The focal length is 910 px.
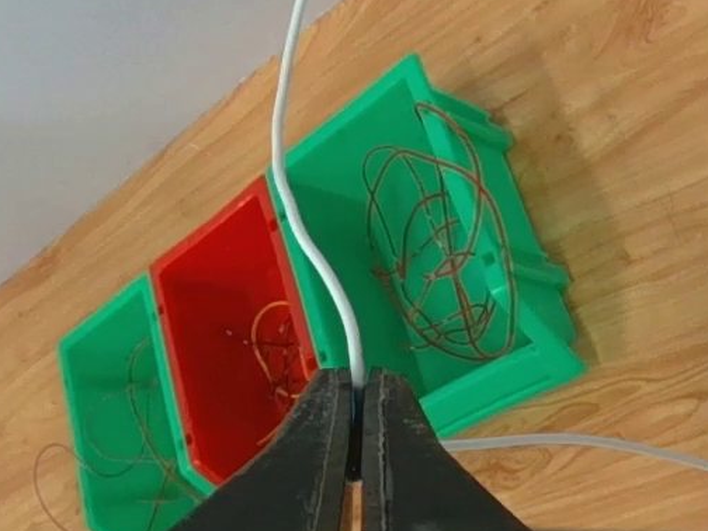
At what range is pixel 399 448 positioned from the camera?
0.10 m

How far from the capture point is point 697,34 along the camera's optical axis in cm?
45.5

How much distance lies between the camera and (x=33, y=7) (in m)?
0.57

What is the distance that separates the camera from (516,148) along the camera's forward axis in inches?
20.38

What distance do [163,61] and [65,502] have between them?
391mm

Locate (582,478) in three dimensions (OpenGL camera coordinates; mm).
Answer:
(117, -109, -462)

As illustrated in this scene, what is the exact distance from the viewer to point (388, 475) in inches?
3.75

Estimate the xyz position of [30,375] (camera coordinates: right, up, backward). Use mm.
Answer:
(-304, -104, -849)

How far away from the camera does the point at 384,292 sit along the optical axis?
548 millimetres

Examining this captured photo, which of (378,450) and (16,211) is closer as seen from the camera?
(378,450)

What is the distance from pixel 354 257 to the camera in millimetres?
543

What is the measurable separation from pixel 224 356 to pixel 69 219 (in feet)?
0.98

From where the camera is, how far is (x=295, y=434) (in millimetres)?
110

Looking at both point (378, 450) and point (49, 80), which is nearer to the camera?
point (378, 450)

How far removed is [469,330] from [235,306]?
0.615 feet

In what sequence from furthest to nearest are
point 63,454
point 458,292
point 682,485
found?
point 63,454 → point 458,292 → point 682,485

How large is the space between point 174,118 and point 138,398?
0.723 ft
